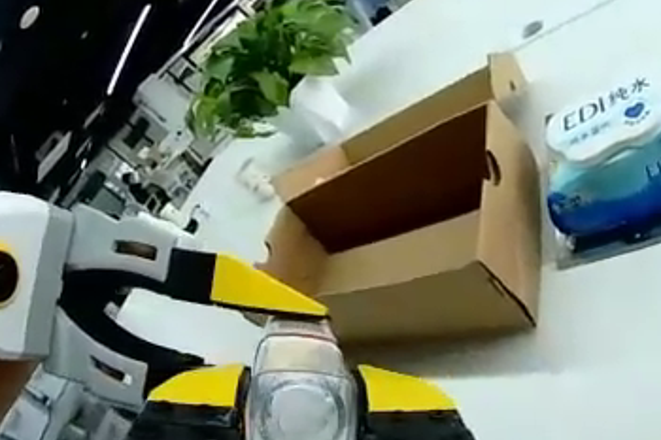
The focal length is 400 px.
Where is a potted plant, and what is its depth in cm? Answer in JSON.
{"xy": [265, 84], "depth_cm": 66.1}
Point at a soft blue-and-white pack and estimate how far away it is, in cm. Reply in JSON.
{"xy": [637, 150], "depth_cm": 17.6}
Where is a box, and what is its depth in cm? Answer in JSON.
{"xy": [406, 225], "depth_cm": 41.9}
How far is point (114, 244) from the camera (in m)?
0.17
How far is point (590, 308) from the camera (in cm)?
20.1
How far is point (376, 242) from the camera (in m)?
0.45
